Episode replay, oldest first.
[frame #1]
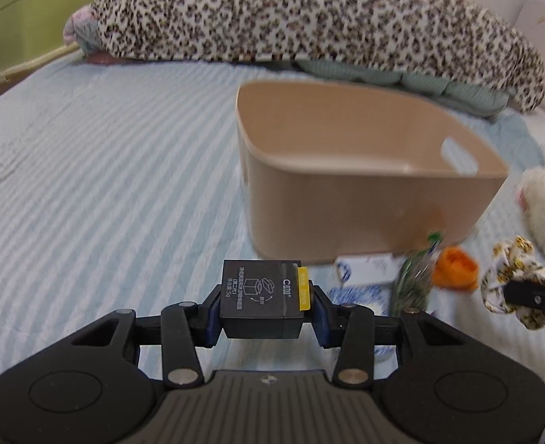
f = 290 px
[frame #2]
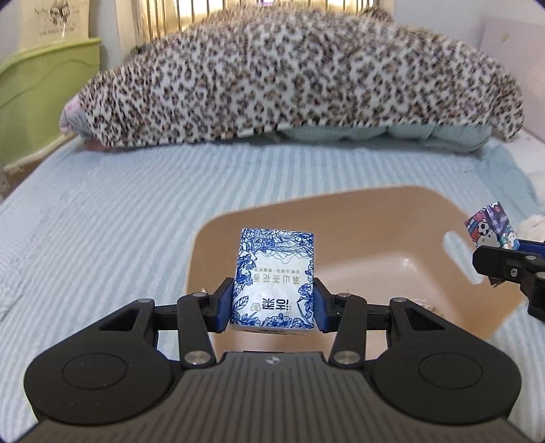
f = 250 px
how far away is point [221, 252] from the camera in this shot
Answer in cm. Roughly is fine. 25cm
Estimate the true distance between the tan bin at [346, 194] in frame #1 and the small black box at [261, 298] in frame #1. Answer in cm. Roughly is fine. 11cm
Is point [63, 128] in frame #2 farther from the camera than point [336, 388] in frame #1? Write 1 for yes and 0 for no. 1
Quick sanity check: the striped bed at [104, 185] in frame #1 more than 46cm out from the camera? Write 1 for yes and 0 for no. 0
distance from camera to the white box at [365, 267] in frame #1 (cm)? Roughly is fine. 25cm
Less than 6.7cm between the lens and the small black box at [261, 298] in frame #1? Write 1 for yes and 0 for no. 0
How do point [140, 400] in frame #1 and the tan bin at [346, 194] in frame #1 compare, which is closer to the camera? point [140, 400] in frame #1
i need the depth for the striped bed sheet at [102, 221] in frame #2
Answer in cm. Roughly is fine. 40cm
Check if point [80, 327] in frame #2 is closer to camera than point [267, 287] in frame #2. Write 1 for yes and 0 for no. 0
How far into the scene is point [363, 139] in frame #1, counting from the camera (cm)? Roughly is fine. 39cm
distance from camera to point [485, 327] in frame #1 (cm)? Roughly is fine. 22cm
